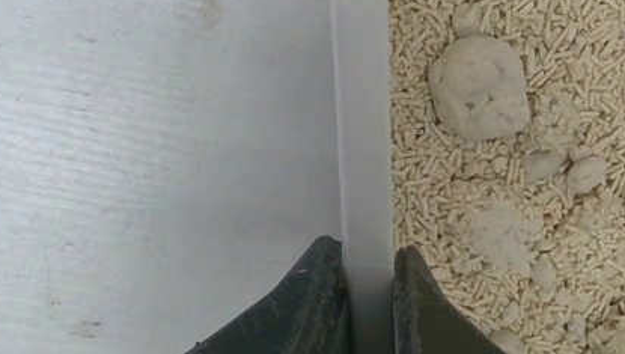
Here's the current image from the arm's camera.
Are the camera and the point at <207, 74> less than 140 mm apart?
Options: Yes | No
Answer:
No
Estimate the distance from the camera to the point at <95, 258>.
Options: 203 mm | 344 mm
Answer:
203 mm
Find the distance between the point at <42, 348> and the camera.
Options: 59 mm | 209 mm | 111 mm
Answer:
209 mm
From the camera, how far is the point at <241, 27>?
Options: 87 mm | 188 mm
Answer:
188 mm
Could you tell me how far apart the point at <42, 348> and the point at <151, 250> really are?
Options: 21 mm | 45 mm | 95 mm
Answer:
45 mm
